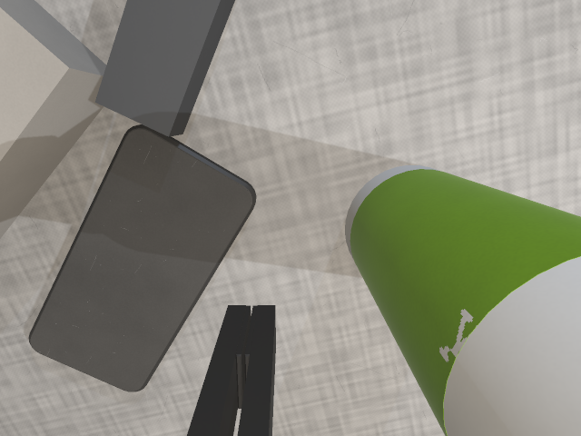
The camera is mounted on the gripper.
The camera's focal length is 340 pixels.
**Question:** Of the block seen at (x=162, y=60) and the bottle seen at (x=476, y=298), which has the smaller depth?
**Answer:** Going with the bottle.

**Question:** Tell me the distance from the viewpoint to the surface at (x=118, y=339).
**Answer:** About 19.0 cm.

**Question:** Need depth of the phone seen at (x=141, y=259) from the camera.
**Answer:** I'd say 17.7 cm.

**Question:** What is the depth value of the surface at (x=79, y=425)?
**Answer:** It's 21.6 cm away.

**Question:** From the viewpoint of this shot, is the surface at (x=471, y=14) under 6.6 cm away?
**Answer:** nope

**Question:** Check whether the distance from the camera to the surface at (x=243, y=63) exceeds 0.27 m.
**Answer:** nope

